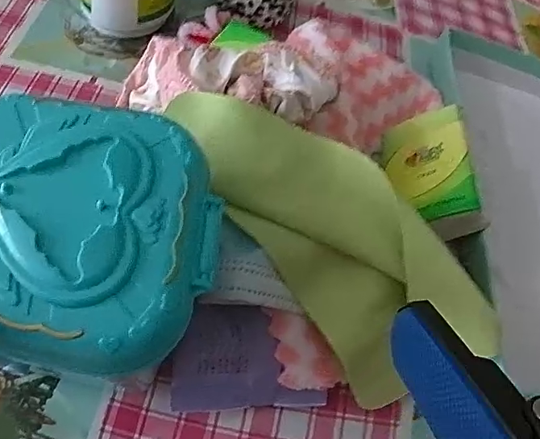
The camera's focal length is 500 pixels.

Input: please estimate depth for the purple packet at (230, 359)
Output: approx. 0.18 m
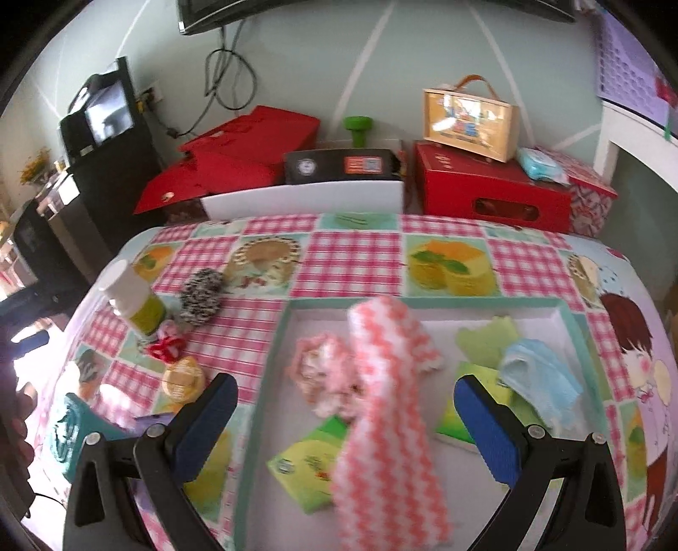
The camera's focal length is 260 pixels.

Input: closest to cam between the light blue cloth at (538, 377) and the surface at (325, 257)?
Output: the light blue cloth at (538, 377)
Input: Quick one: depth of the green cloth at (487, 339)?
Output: approx. 0.21 m
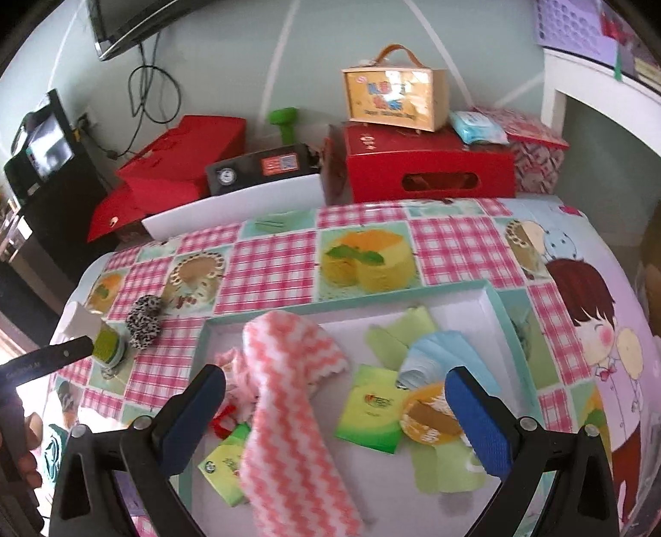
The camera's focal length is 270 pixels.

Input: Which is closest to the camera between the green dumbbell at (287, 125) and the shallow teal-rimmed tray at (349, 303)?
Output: the shallow teal-rimmed tray
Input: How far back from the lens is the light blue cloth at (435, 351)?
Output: approx. 0.18 m
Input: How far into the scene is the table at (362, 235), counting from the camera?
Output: approx. 0.33 m
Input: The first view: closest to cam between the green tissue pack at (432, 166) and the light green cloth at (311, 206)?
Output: the light green cloth
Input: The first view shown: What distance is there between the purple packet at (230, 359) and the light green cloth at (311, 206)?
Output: approx. 0.06 m
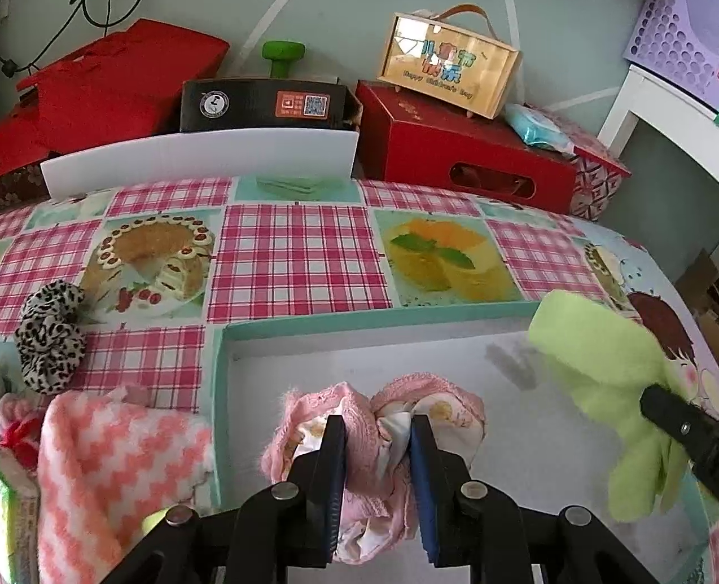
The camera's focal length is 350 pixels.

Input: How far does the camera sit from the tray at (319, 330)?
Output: approx. 0.19 m
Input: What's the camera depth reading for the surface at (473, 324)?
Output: approx. 0.22 m
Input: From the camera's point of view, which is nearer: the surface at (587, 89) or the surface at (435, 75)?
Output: the surface at (435, 75)
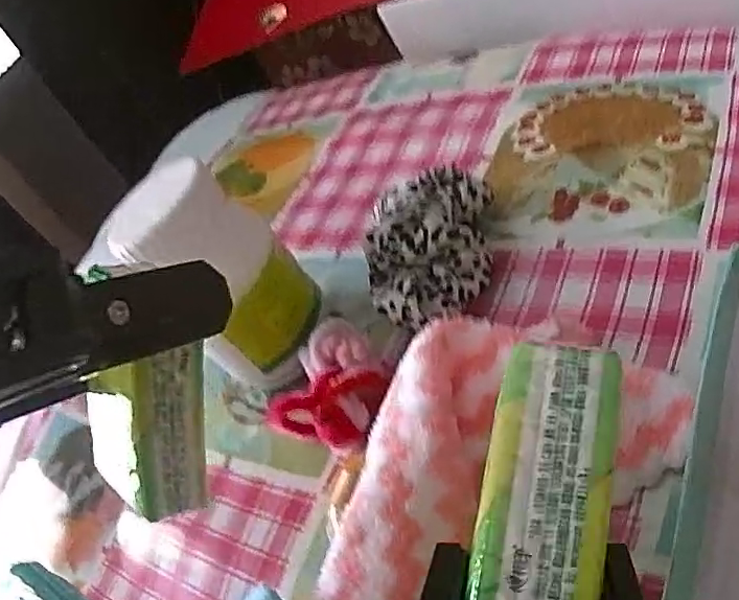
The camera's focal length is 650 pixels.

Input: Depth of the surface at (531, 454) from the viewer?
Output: approx. 0.10 m
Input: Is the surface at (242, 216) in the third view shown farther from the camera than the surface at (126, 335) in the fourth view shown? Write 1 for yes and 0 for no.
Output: 1
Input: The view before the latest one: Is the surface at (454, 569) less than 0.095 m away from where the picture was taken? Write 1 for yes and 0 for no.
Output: 0
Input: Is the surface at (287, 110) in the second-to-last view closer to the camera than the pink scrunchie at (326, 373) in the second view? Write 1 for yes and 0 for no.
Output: 0
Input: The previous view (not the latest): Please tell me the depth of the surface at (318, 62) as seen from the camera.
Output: approx. 0.53 m
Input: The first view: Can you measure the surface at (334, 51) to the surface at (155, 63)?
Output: approx. 0.10 m
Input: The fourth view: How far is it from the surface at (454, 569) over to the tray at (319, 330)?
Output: approx. 0.14 m
